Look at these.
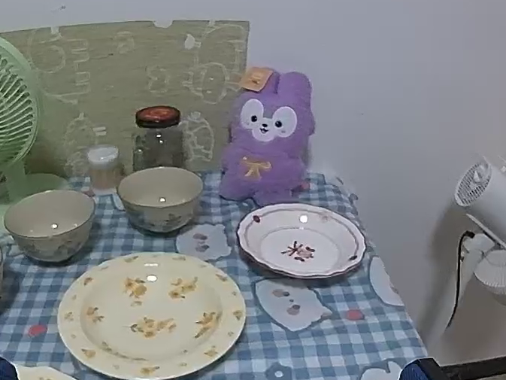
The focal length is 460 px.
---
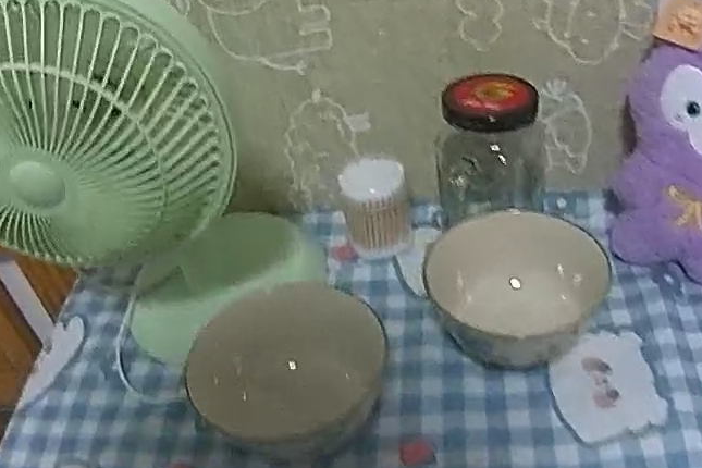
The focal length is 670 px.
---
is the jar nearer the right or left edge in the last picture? right
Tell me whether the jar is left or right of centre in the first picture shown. left
